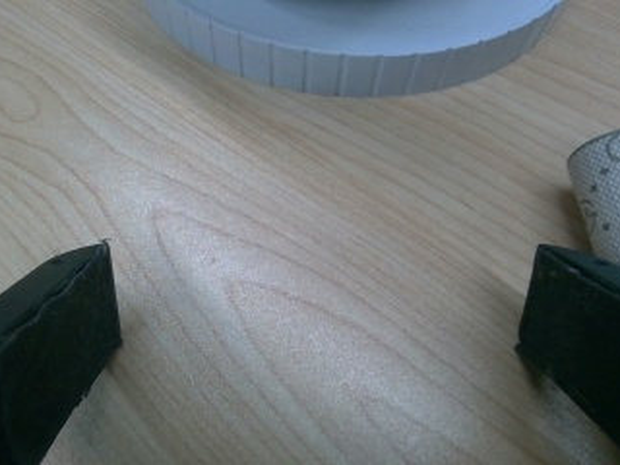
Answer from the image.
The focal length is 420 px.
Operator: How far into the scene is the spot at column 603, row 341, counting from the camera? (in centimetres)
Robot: It's roughly 7.0 cm from the lens.
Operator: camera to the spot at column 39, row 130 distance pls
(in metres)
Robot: The spot at column 39, row 130 sits about 0.118 m away.
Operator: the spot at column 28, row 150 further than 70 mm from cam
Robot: yes
